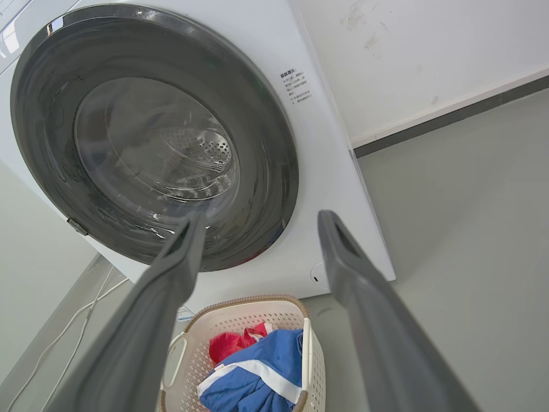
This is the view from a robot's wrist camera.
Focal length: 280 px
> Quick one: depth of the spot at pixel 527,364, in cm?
45.7 cm, roughly.
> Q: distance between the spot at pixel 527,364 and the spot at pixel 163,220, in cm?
69.3 cm or so.
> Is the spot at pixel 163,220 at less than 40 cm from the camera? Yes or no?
No.
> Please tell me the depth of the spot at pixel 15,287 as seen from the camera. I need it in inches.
The spot at pixel 15,287 sits about 40.4 in away.
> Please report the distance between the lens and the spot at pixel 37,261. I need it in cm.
112.3 cm or so.
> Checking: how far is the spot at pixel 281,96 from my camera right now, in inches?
16.0 in from the camera.
